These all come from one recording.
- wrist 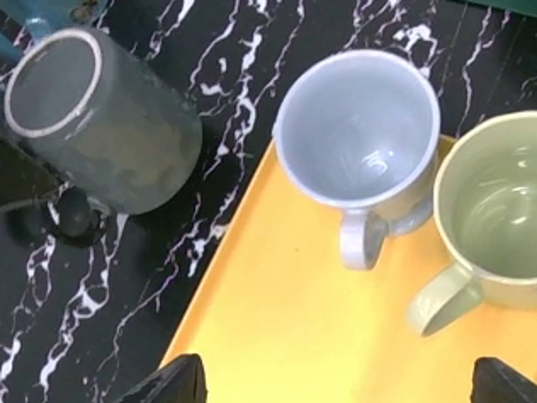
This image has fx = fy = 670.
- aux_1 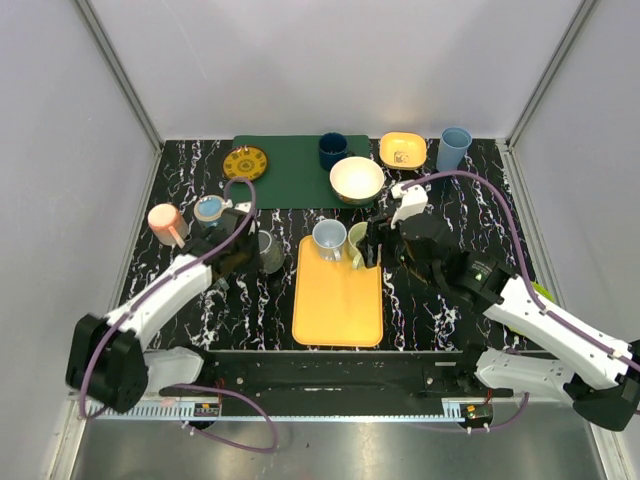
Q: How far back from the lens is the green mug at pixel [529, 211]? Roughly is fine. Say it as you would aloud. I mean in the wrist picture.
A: Forty centimetres.
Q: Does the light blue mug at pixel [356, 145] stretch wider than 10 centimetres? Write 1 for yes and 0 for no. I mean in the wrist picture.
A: 0
